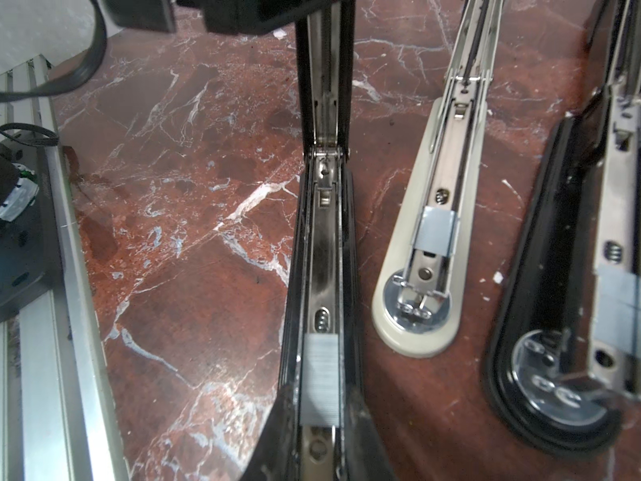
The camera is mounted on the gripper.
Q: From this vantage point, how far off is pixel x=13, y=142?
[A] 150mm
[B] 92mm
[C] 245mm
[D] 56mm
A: [C]
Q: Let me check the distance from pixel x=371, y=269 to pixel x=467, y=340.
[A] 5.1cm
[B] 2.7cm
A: [A]
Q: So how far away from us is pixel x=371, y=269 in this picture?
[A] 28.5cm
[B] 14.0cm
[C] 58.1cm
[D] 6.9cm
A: [B]
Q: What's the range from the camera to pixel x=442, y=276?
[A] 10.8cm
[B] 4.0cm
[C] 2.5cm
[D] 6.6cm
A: [A]
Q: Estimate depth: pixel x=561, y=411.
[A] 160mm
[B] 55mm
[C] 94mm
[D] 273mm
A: [C]
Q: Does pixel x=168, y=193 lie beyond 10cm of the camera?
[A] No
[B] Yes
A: [B]
